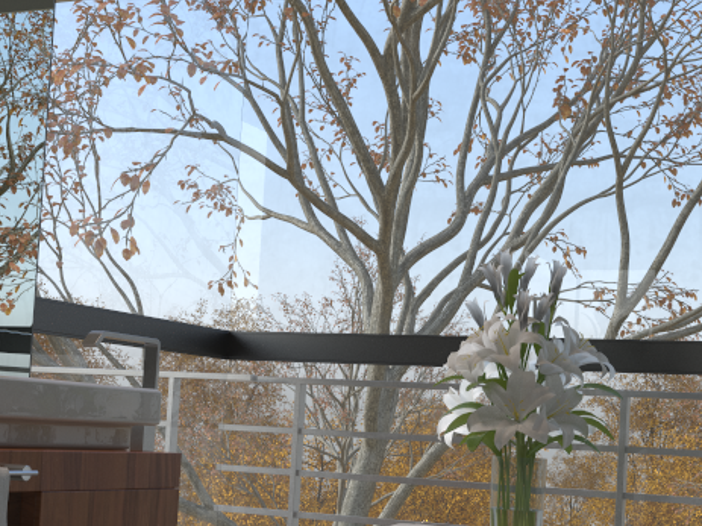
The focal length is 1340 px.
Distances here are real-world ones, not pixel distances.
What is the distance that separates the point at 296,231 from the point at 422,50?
1.09 metres

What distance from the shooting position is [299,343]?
4.20m

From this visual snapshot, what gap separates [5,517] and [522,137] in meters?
17.6

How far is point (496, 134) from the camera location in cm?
1957

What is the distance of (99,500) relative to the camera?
9.53 feet

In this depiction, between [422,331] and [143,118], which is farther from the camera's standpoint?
[422,331]

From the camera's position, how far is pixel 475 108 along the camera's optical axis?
18694mm

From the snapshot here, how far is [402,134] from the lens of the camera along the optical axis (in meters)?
16.7

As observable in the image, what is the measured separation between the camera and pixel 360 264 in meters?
18.8

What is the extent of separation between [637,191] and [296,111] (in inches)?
578

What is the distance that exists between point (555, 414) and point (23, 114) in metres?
1.52

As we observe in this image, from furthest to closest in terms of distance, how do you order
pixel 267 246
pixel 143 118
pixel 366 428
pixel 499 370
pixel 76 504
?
pixel 366 428 > pixel 267 246 > pixel 143 118 > pixel 499 370 > pixel 76 504

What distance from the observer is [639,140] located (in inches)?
629

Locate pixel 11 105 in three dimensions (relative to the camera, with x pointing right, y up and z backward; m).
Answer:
(-0.83, 0.38, -3.38)

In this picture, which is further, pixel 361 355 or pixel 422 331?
pixel 422 331

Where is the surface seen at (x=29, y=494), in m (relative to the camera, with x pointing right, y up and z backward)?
(-0.66, -0.48, -2.74)

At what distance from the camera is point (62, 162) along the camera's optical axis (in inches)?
232

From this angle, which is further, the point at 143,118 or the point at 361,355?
the point at 143,118

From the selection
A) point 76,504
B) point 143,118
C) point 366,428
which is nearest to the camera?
point 76,504

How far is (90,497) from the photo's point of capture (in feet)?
9.43

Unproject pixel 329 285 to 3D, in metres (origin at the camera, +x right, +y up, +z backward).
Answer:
(-0.10, -0.11, -6.62)

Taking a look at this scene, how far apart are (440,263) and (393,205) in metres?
10.9

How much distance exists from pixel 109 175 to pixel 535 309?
315 centimetres
